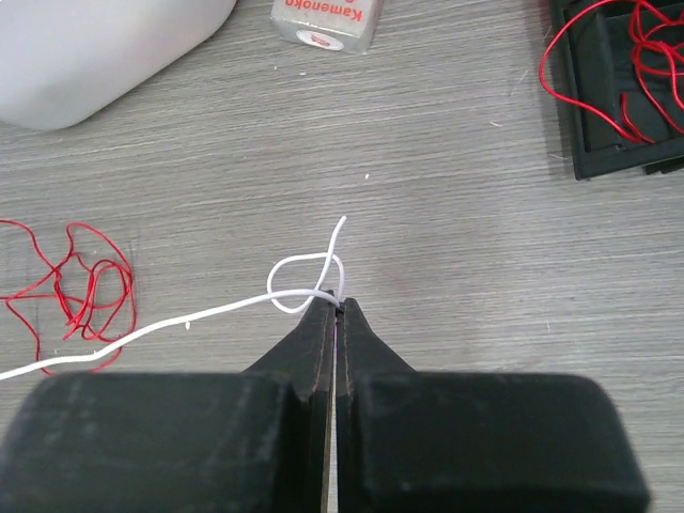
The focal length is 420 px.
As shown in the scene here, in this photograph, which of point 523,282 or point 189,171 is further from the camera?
point 189,171

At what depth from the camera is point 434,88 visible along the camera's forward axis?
0.295m

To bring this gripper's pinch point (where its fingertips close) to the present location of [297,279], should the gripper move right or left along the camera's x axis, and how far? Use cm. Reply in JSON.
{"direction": "left", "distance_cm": 3.0}

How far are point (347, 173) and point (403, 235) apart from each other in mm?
60

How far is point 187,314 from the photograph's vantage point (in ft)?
1.030

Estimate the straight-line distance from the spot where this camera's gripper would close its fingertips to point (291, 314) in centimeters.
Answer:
16.0

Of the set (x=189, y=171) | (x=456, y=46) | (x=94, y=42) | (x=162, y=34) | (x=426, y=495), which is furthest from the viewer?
(x=189, y=171)

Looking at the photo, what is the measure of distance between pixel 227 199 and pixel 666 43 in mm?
313

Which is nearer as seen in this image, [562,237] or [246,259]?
[562,237]

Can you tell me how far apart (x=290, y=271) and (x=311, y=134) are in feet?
0.334

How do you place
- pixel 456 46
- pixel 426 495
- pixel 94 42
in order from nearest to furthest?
1. pixel 426 495
2. pixel 94 42
3. pixel 456 46

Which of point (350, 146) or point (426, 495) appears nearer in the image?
point (426, 495)

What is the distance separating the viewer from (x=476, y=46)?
29.2 cm

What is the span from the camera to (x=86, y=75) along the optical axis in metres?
0.269

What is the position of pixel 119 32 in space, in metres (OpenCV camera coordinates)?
(-0.135, -0.134, 0.249)

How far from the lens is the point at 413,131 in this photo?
295 mm

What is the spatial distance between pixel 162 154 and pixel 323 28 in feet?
0.497

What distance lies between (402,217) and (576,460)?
26.8 cm

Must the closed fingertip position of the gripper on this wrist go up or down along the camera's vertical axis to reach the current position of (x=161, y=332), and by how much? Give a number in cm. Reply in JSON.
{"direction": "down", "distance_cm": 4.0}

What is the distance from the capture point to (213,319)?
1.020 feet

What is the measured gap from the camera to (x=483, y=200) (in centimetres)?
28.8

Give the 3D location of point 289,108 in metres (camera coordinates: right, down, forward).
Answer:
(-0.040, -0.109, 0.308)

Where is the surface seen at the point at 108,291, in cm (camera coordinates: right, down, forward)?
(-18.3, 2.7, 32.3)

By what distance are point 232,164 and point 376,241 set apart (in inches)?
4.82

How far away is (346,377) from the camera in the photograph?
79 millimetres

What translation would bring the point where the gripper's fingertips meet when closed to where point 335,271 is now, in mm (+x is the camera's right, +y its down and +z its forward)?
(-3, -7, 149)

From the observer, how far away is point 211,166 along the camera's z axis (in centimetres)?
31.5
